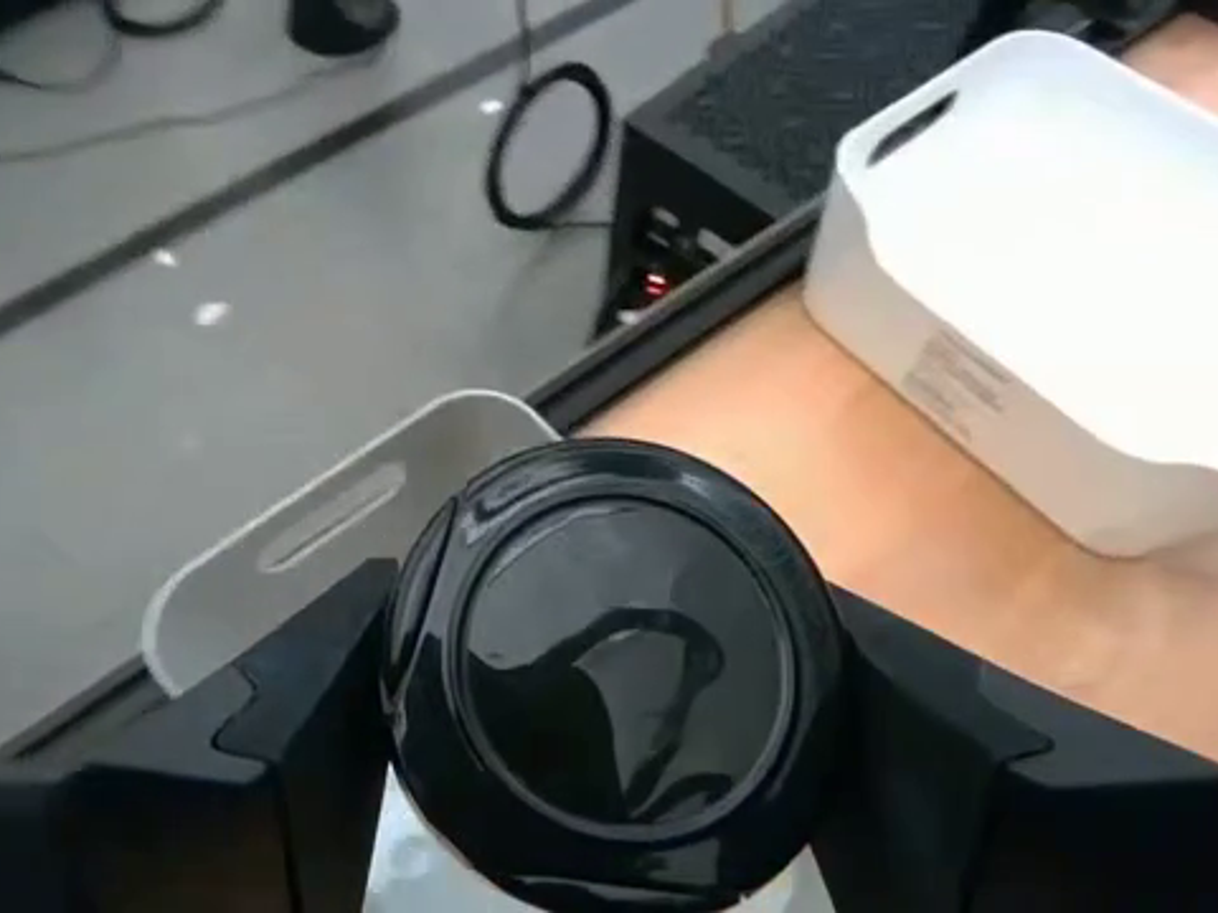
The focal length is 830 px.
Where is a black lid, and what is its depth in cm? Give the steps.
Position in the image: (615, 660)
Edges: (384, 675), (836, 675)
Apparent size = 836 − 384 = 452 px
Physical size ≈ 4.3 cm
Depth = focal length × physical size / apparent size = 830 × 4.3 / 452 = 7.9 cm
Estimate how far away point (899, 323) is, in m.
0.332
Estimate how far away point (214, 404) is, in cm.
135.5
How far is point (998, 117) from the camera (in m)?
0.365
